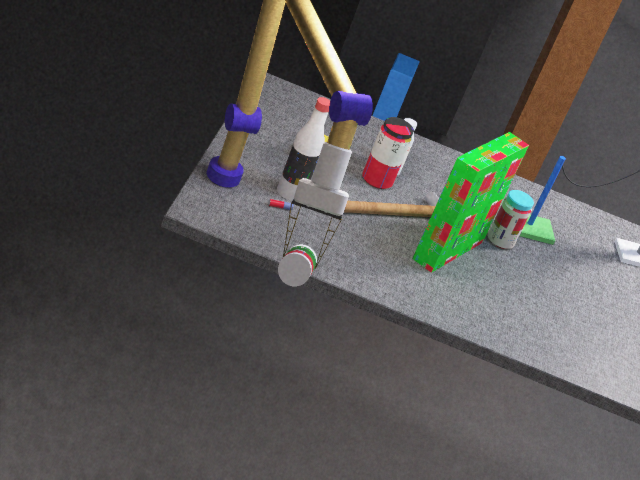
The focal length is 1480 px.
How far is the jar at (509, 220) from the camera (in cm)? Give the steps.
Physical span ≈ 13.0 cm
Edges: (497, 246), (523, 192)
Span in the image = √((523 - 497)² + (246 - 192)²) = 60 px
Depth = focal length · physical span / span in the image = 1480 · 13.0 / 60 = 320.7 cm
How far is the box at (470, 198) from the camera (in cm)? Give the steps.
Physical span ≈ 30.1 cm
Edges: (436, 269), (500, 136)
Span in the image = √((500 - 436)² + (269 - 136)²) = 148 px
Depth = focal length · physical span / span in the image = 1480 · 30.1 / 148 = 301.0 cm
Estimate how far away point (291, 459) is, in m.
3.700
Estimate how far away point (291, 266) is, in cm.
257.8
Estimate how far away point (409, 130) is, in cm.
318.3
